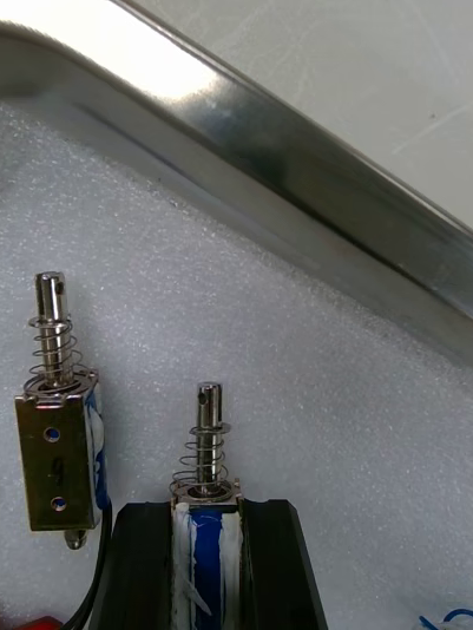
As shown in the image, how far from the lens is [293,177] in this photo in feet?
0.236

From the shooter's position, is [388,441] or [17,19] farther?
[388,441]

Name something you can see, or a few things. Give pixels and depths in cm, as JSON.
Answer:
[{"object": "metal tray", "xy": [291, 163], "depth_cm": 7.1}]

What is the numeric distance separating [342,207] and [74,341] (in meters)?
0.064

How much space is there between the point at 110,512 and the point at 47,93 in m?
0.091

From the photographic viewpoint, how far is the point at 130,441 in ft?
0.357

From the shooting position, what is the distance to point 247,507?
98 mm

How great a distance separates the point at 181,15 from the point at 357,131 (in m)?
0.045

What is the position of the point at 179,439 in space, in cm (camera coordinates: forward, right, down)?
(11.0, -1.3, 2.9)

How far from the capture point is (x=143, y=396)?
10.7 cm

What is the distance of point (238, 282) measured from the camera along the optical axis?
0.337ft

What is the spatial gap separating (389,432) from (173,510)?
2.14 inches

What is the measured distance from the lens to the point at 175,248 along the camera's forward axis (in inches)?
3.92

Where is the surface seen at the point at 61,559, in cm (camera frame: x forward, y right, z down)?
(11.4, -4.3, 6.1)

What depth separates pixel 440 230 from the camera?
0.247 feet

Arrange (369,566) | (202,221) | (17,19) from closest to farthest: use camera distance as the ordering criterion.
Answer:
(17,19), (202,221), (369,566)

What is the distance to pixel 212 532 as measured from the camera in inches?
3.70

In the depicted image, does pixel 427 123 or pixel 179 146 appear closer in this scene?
pixel 179 146
